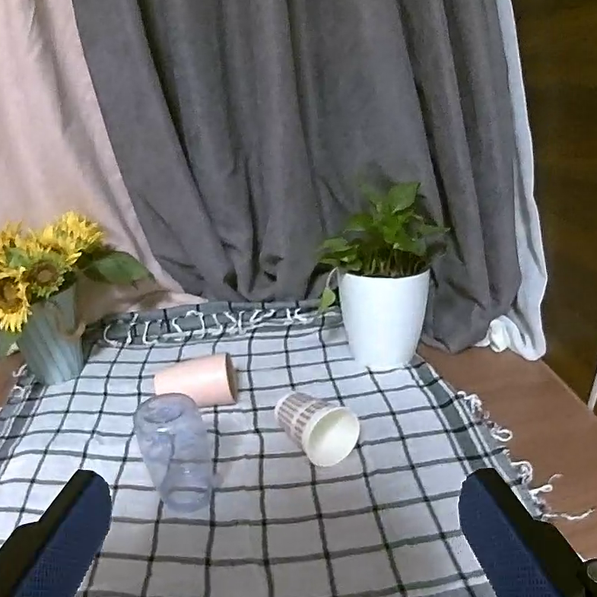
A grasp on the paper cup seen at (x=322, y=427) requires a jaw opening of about 6 centimeters.
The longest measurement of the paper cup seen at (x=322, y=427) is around 10 centimeters.
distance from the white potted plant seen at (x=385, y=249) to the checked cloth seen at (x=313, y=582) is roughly 46 centimeters
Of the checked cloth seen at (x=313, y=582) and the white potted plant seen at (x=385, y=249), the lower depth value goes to the checked cloth.
